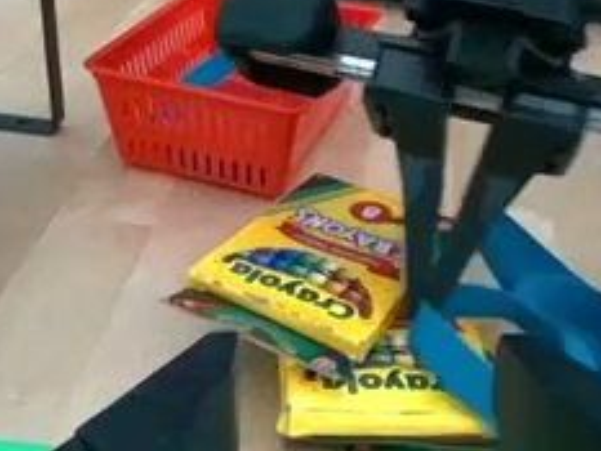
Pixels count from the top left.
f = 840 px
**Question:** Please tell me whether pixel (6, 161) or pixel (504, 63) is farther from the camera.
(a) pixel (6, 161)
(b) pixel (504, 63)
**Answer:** a

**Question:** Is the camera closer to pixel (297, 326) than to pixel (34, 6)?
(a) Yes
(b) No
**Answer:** a

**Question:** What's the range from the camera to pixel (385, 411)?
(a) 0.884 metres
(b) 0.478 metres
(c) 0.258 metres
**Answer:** c

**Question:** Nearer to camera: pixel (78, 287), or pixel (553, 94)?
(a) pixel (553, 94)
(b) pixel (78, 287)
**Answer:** a

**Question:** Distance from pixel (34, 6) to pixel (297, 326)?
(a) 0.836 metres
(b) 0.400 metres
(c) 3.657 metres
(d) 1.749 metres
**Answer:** b

